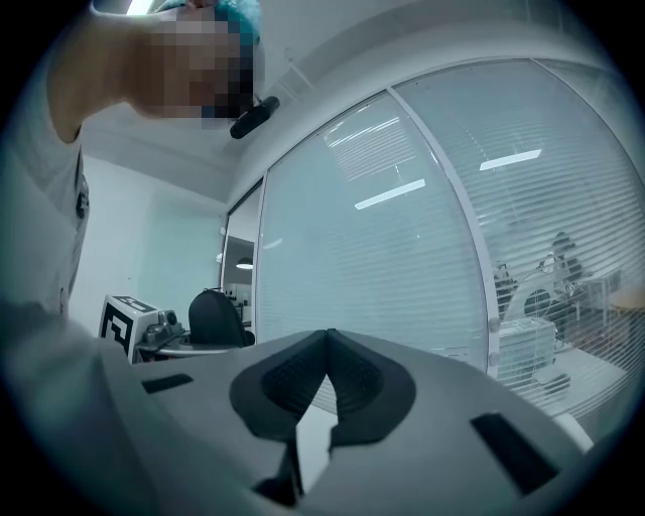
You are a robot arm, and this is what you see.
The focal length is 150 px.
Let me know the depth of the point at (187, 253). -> 134.5 centimeters.
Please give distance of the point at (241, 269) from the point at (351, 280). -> 401.1 centimeters.
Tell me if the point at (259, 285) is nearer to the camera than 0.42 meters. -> Nope.
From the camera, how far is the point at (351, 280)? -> 58.2 centimeters.
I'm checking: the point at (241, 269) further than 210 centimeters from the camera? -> Yep.
